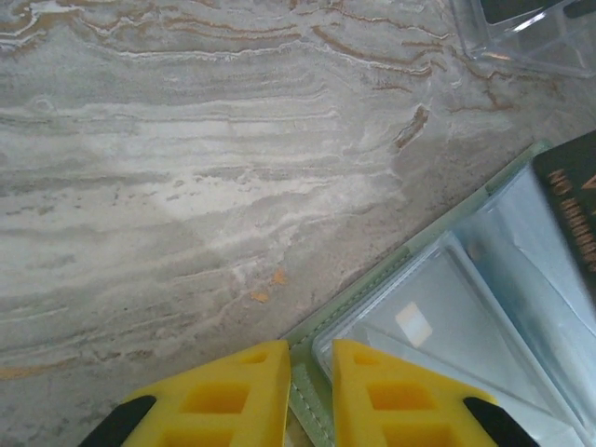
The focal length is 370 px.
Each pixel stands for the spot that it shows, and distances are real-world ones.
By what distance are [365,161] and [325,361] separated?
0.213 feet

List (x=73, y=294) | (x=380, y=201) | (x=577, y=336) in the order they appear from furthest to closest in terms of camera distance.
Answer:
1. (x=577, y=336)
2. (x=380, y=201)
3. (x=73, y=294)

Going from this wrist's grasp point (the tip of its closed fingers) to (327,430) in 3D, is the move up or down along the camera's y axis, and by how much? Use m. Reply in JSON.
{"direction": "down", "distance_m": 0.021}

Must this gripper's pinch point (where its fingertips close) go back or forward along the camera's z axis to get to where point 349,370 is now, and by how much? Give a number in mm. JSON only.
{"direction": "back", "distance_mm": 20}

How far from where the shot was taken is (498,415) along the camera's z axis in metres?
0.057

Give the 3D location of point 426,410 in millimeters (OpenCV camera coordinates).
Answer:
(22, 32, 63)

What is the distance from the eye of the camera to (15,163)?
0.269 ft

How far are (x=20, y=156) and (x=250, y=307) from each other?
6.5cm

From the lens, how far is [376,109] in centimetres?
13.1

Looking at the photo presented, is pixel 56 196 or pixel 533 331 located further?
pixel 533 331

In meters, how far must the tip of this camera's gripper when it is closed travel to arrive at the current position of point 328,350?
0.011

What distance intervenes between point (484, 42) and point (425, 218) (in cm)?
9.1

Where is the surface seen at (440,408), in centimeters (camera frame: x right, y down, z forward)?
(2.2, 3.0, 5.9)

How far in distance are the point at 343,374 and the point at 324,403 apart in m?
0.034

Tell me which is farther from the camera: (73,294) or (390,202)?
(390,202)

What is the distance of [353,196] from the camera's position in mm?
118

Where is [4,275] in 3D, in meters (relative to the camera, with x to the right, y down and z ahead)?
(-0.064, 0.011, 0.077)

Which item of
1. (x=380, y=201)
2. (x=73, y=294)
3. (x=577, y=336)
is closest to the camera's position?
(x=73, y=294)

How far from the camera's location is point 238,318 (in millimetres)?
95

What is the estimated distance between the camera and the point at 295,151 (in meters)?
0.113

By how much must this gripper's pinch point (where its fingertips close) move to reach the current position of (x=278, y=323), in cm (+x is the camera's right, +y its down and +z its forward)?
(-0.8, -0.8, 0.6)

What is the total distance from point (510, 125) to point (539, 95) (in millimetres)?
33

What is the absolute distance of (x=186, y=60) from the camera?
0.105m

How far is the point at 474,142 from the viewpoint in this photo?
5.85 inches

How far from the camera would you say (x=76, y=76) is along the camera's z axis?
0.300ft

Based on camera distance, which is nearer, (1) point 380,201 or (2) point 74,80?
(2) point 74,80
